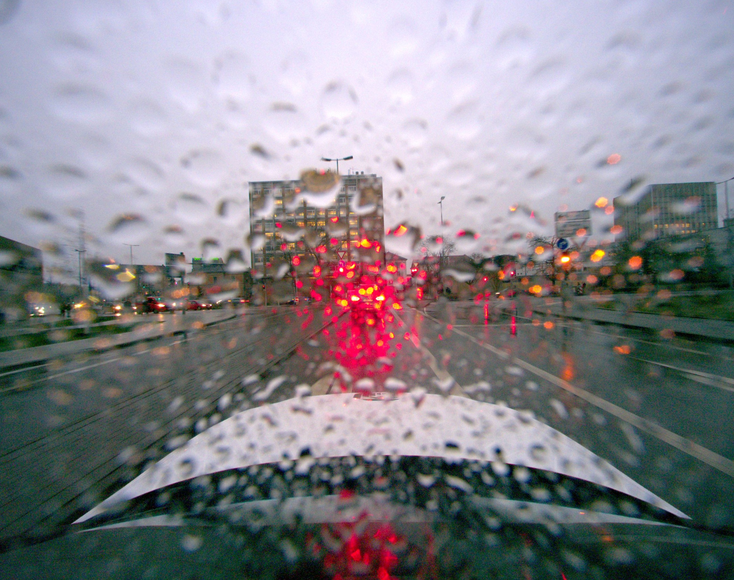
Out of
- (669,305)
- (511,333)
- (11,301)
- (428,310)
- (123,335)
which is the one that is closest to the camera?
(511,333)

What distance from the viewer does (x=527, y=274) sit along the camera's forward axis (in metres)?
15.3

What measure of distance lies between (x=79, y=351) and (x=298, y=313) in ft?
101

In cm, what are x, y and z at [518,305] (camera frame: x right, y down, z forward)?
(827, 96, 1550)

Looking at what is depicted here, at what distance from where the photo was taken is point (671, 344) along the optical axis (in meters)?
6.92

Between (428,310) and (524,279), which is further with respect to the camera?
(428,310)

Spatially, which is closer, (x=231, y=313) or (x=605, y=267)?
(x=605, y=267)

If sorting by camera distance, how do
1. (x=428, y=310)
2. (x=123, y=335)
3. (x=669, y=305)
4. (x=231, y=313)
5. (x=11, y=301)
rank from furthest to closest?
(x=231, y=313), (x=11, y=301), (x=428, y=310), (x=669, y=305), (x=123, y=335)

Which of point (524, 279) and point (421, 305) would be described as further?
point (421, 305)

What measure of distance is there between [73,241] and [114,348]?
26.1 feet

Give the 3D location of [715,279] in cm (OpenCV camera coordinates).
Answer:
(6564, -170, 5253)

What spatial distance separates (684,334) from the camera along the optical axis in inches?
314

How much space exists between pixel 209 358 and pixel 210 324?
33.0 feet

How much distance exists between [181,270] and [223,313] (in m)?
39.5

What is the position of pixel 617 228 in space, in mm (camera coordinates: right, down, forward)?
(11844, -2832, 13274)

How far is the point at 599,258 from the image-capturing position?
1382cm

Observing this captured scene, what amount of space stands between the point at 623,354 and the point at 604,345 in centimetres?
74

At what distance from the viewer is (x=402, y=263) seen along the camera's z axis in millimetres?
22327

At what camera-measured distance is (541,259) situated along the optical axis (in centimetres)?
1502

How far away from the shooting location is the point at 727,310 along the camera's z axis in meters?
10.3

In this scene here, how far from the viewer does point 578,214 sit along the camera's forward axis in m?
14.1

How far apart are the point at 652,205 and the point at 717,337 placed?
318 inches

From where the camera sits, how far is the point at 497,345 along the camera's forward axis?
285 inches
